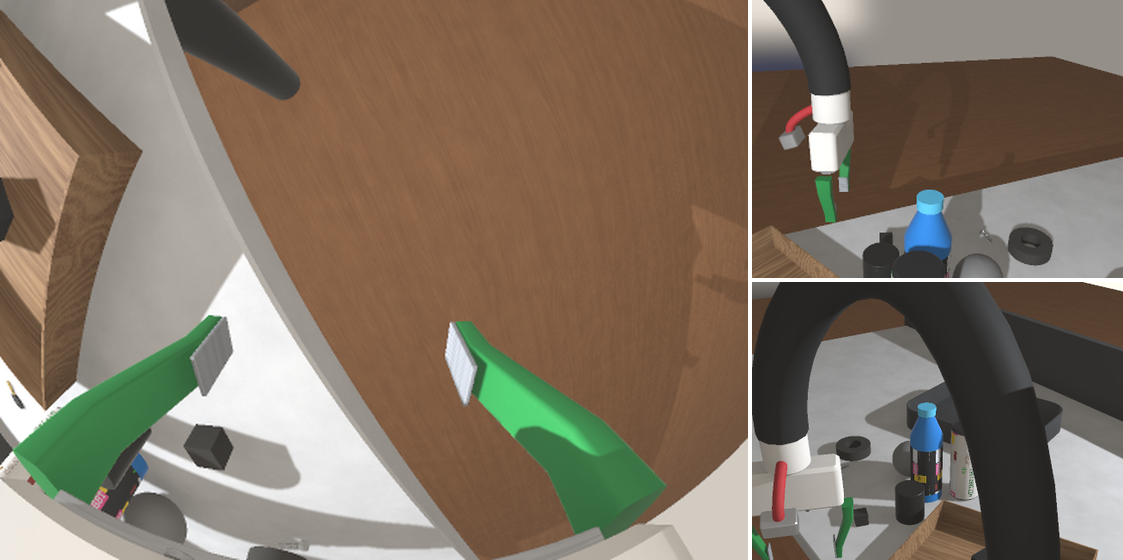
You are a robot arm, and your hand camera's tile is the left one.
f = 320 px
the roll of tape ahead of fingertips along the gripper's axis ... 1.2 centimeters.
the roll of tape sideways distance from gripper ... Left: 7.9 centimeters.
